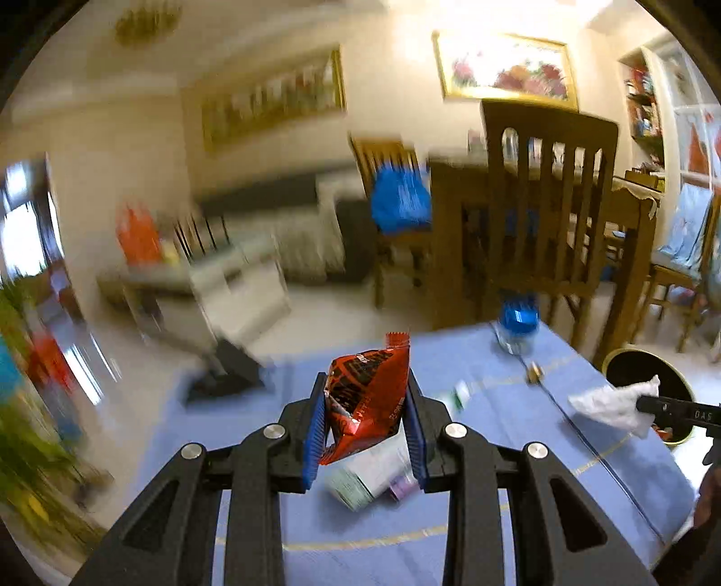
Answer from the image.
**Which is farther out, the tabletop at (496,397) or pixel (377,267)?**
Seen from the camera, of the tabletop at (496,397) and pixel (377,267) the further one is pixel (377,267).

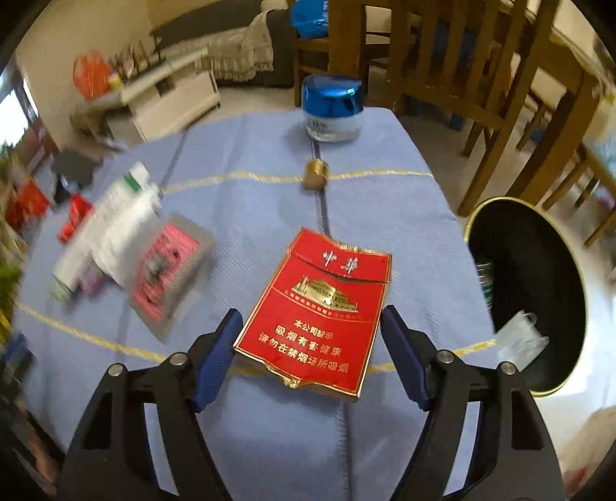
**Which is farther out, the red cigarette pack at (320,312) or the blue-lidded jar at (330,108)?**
Seen from the camera, of the red cigarette pack at (320,312) and the blue-lidded jar at (330,108) the further one is the blue-lidded jar.

